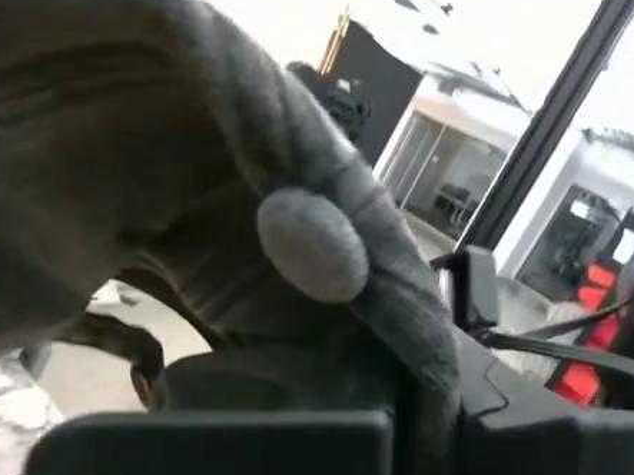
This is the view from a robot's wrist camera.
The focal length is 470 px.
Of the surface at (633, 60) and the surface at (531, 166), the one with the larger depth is the surface at (633, 60).
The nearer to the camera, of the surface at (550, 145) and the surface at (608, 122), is the surface at (550, 145).
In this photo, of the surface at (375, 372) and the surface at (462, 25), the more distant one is the surface at (462, 25).
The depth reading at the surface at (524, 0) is 3.39m.
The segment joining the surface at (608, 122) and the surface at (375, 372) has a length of 4.48m.
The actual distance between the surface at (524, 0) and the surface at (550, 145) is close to 3.54m.
